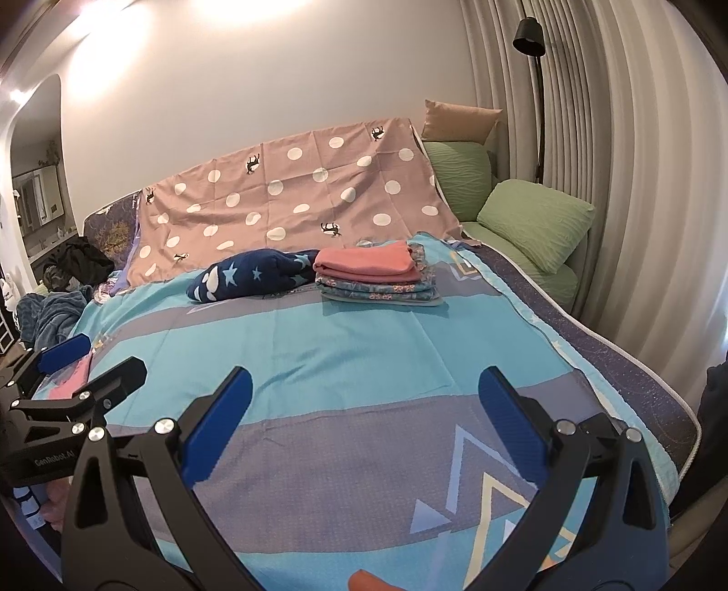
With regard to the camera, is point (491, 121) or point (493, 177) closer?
point (491, 121)

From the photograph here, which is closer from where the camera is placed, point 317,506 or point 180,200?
point 317,506

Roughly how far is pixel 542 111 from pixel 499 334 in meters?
1.095

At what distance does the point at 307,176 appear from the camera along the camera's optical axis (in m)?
1.119

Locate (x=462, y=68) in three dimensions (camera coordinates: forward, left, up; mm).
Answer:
(1154, -566, 1257)

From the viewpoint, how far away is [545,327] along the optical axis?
0.468 metres

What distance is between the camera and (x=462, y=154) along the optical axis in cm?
117.7

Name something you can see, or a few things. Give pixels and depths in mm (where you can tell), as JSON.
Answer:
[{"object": "tan cushion", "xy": [460, 123], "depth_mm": 1123}, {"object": "rumpled blue-grey blanket", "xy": [50, 316]}]

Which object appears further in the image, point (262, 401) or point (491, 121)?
point (491, 121)

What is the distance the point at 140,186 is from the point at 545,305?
6.078 feet

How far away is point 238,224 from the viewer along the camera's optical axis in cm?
102.9

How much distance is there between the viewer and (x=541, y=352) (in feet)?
1.302

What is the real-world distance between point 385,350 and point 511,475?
237mm

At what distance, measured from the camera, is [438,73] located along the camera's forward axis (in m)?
1.157

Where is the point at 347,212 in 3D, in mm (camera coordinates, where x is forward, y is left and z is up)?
(1054, 64, 295)

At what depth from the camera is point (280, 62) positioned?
1.023m

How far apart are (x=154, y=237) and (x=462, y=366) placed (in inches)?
52.97

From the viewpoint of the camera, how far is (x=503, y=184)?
108.4 cm
